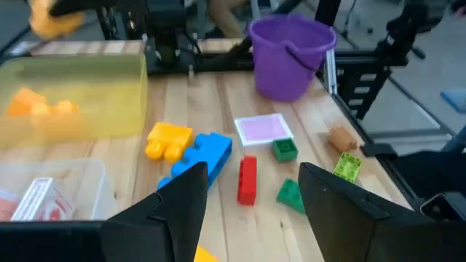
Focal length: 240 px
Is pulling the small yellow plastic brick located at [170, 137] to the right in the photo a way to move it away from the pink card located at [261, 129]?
No.

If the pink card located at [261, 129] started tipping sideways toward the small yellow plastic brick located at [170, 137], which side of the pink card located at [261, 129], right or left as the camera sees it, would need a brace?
Left.

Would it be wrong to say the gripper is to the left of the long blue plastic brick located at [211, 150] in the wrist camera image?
Yes.

